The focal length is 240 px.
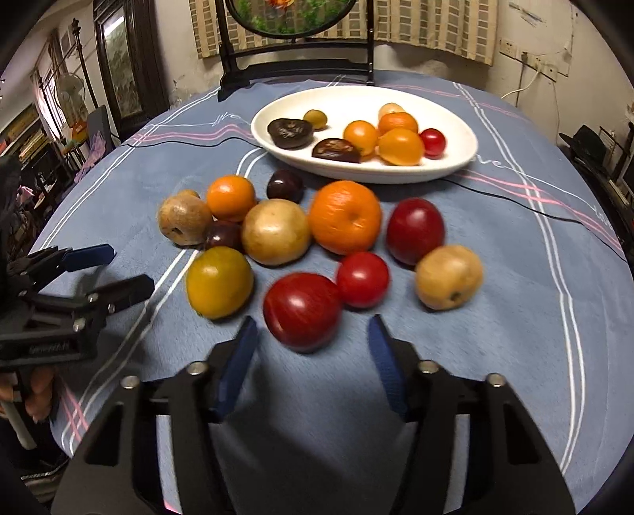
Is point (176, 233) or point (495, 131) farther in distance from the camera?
point (495, 131)

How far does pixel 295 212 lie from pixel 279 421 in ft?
0.39

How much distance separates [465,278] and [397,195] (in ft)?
0.34

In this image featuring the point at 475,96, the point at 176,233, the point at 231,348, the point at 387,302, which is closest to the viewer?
the point at 231,348

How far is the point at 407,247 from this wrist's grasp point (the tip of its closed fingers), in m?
0.07

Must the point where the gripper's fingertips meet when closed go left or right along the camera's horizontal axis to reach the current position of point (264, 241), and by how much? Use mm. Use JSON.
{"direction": "left", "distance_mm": 31}

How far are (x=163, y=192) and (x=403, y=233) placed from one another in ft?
0.81

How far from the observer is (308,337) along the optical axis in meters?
0.10

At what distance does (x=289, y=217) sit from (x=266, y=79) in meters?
0.57

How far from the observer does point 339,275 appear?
4.83 inches

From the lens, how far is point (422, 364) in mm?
73

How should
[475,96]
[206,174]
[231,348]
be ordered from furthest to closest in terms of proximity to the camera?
[475,96], [206,174], [231,348]

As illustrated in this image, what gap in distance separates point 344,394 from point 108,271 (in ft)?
0.72

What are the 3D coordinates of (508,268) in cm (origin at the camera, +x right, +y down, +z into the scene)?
(14.5, 0.7, 13.8)

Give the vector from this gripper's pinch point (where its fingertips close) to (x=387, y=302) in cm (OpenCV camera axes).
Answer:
(4.1, -1.1, 0.6)

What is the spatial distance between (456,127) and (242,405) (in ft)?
1.12

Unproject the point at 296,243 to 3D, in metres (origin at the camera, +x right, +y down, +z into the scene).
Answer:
(-0.010, -0.009, 0.147)

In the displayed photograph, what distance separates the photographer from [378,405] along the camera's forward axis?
0.328 ft

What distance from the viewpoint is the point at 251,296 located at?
145 millimetres

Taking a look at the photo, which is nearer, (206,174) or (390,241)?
(390,241)

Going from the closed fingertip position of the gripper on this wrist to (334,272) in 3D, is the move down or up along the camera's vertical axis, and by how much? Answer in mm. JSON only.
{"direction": "up", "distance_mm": 28}

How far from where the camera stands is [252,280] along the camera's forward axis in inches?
5.40

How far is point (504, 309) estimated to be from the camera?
12.1 centimetres

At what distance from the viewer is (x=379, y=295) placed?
0.12m

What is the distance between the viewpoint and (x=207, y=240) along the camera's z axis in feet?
0.49

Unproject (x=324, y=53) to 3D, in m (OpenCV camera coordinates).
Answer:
(0.049, -0.967, 0.847)

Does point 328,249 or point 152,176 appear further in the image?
point 152,176
